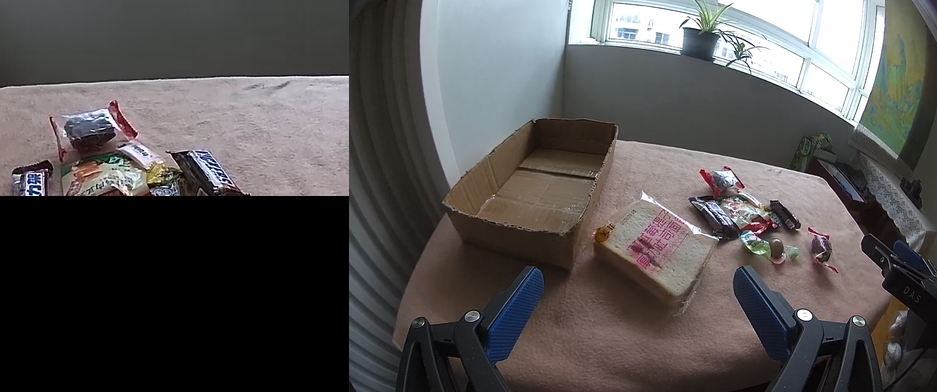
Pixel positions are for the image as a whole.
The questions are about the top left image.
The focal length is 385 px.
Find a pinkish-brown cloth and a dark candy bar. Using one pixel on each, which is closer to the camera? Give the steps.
Pinkish-brown cloth: at (346, 162), depth ≈ 34.1 cm
Dark candy bar: at (212, 179), depth ≈ 28.9 cm
Compare the depths: 28.9 < 34.1
Closer: dark candy bar
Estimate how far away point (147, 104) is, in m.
0.423
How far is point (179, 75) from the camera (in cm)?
94.4
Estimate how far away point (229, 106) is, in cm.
42.1
